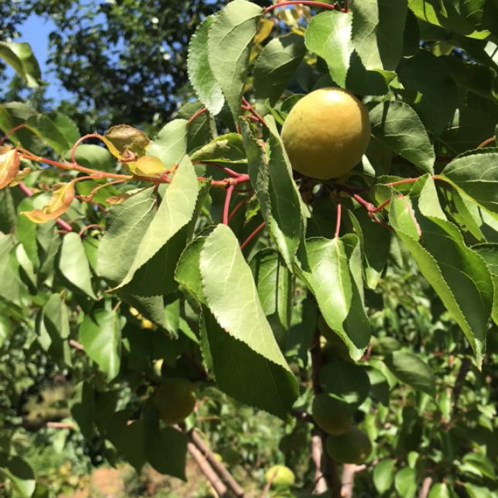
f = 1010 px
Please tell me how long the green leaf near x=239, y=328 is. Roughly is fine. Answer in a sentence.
The real-world length of the green leaf near x=239, y=328 comes to approximately 3 inches.
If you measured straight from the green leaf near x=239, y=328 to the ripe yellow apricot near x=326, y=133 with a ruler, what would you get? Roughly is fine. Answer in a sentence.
A string stretched from the green leaf near x=239, y=328 to the ripe yellow apricot near x=326, y=133 would measure 6 inches.
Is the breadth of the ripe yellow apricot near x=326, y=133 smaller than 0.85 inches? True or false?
false
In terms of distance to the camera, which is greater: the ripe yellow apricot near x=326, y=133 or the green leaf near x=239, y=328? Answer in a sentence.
Between the ripe yellow apricot near x=326, y=133 and the green leaf near x=239, y=328, the more distant from the lens is the ripe yellow apricot.
